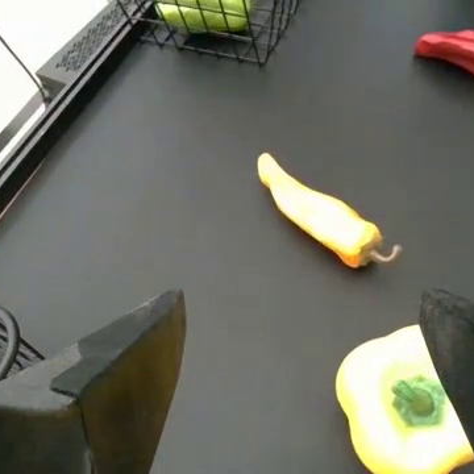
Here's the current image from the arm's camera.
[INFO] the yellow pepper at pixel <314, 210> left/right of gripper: Right
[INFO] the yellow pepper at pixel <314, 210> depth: 32 cm
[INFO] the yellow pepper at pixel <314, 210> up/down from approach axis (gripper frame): Down: 3 cm
